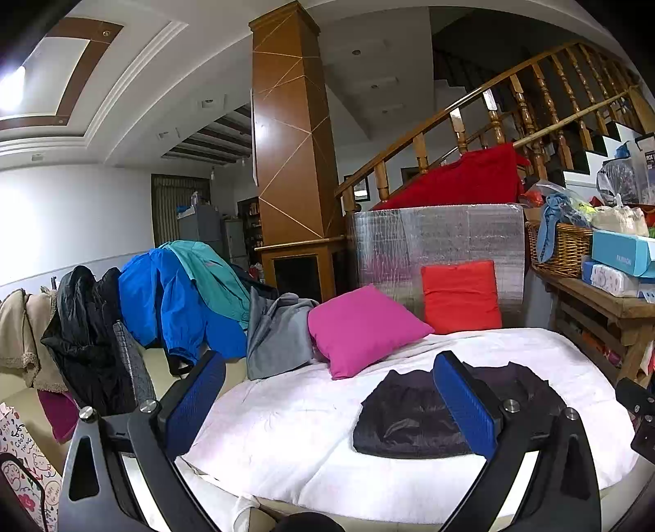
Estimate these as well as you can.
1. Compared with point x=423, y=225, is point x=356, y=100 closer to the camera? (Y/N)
N
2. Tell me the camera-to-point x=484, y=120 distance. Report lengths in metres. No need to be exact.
2.9 m
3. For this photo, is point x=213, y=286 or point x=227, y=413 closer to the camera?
point x=227, y=413
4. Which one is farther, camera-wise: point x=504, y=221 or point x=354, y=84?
point x=354, y=84
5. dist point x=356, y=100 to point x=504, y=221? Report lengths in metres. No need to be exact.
3.2 m
